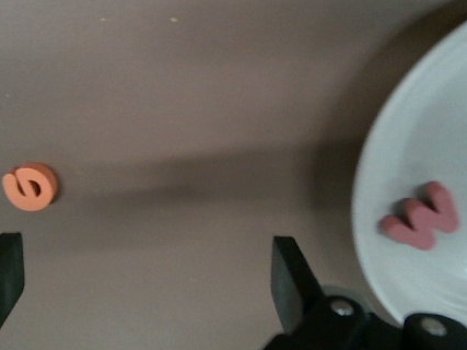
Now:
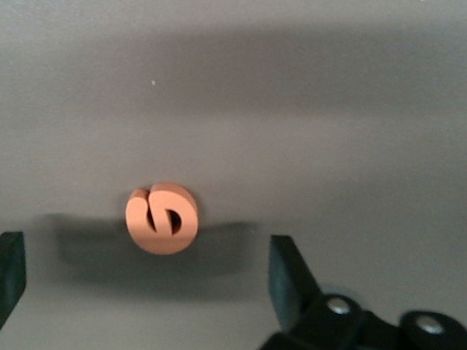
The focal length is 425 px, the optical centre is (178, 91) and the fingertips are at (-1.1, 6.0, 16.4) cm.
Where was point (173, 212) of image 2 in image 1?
[34, 182]
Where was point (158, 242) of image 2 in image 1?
[28, 202]
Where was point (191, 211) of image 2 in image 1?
[46, 180]
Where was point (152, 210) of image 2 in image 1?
[19, 181]
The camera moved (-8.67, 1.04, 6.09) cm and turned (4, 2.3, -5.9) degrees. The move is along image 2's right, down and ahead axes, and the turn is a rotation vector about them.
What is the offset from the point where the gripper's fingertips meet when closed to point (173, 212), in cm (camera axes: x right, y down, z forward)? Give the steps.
In image 1: (34, 182)
Lens distortion: small
Corrected for the turn = (34, 182) rotated by (-4, -2.3, 5.9) degrees = (2, 198)
Disparity in x = 2 − 173 = -171 px
Pixels from centre = 2 − 178 = -176 px
Depth = (focal length × move right − pixels from centre × move ahead) / disparity = (425 × (-8.67) − (-176) × 6.09) / (-171) = (-3684.75 − (-1071.84)) / (-171) = -2612.91 / (-171) = 15.3 cm
Right of the camera = (x − centre x) × depth / focal length = (173 − 178) × 15.3 / 425 = -0.2 cm
Down from the camera = (y − centre y) × depth / focal length = (212 − 91) × 15.3 / 425 = 4.4 cm
Offset = (right, down, depth) − fingertips = (-0.2, 4.4, 15.3) − (-1.1, 6.0, 16.4) = (0.9, -1.6, -1.1) cm
If I closed now, would that point be between the fingertips? maybe
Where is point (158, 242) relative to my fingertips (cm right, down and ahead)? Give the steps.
In image 1: (28, 202)
Lens distortion: small
Corrected for the turn = (28, 202) rotated by (-4, -2.3, 5.9) degrees = (-7, 219)
Disparity in x = -7 − 158 = -165 px
Pixels from centre = -7 − 178 = -185 px
Depth = (focal length × move right − pixels from centre × move ahead) / disparity = (425 × (-8.67) − (-185) × 6.09) / (-165) = (-3684.75 − (-1126.65)) / (-165) = -2558.1 / (-165) = 15.5 cm
Right of the camera = (x − centre x) × depth / focal length = (158 − 178) × 15.5 / 425 = -0.7 cm
Down from the camera = (y − centre y) × depth / focal length = (242 − 91) × 15.5 / 425 = 5.5 cm
Offset = (right, down, depth) − fingertips = (-0.7, 5.5, 15.5) − (-1.1, 6.0, 16.4) = (0.4, -0.5, -0.9) cm
If I closed now, would that point be between the fingertips? yes
